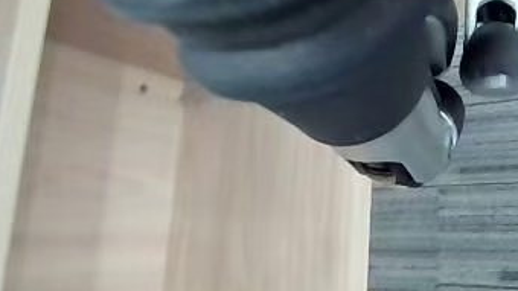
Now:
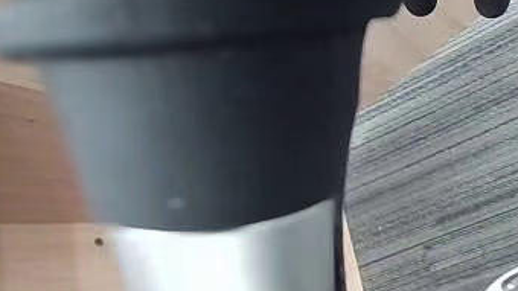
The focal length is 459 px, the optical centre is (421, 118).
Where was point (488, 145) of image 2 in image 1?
out of view
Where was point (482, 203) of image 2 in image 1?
[508, 165]
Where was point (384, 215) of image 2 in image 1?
hidden
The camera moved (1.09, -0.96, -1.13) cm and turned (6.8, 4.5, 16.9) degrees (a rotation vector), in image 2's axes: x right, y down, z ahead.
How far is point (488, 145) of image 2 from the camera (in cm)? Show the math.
Match in image 1: out of view, so can't triangulate
Estimated depth ≈ 65.8 cm
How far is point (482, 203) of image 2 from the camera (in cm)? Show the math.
Match in image 1: (508, 165)
Lens distortion: small
Corrected for the turn = (508, 165) rotated by (-6.8, -4.5, -16.9) degrees = (491, 197)
Disparity in x = 491 - 482 = 9 px, too small to triangulate
Estimated depth ≈ 64.8 cm
